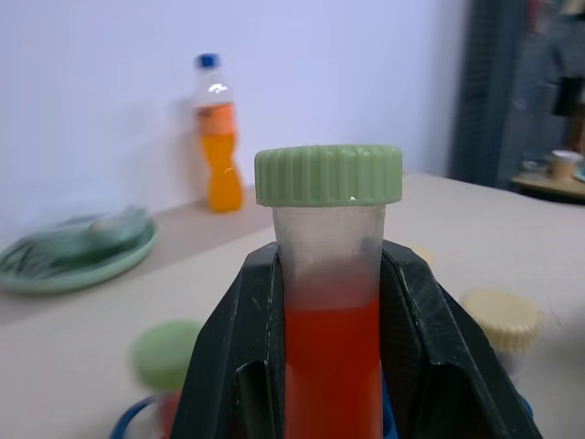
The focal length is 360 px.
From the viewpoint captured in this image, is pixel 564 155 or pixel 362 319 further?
pixel 564 155

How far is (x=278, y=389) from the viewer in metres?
0.062

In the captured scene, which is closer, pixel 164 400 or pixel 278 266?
pixel 278 266

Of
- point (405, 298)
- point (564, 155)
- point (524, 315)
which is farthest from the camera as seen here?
point (564, 155)

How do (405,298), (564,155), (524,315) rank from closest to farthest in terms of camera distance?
(405,298)
(524,315)
(564,155)

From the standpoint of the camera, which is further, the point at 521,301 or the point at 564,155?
the point at 564,155

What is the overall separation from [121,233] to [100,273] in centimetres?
5.4

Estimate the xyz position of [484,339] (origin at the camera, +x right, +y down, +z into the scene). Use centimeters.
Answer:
(3.3, 2.1, 6.2)

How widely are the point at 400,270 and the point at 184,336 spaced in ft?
0.381

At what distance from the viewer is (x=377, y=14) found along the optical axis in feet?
2.748

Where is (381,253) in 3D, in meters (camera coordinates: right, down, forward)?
(0.021, 0.008, 0.085)

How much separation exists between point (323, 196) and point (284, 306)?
1.21 inches

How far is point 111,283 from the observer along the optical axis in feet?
1.428

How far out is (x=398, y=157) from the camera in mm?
78

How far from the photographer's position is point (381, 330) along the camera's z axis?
8.4 centimetres

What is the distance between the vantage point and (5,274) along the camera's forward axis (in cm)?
42.8

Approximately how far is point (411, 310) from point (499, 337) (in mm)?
126

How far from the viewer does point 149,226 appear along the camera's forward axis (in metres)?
0.521

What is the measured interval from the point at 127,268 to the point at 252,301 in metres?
0.430

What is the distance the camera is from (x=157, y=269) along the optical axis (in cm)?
45.9

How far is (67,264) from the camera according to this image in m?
0.440

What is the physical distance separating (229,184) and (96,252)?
24.0 centimetres

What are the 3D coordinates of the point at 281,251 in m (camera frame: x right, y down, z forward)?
(-0.003, 0.007, 0.087)
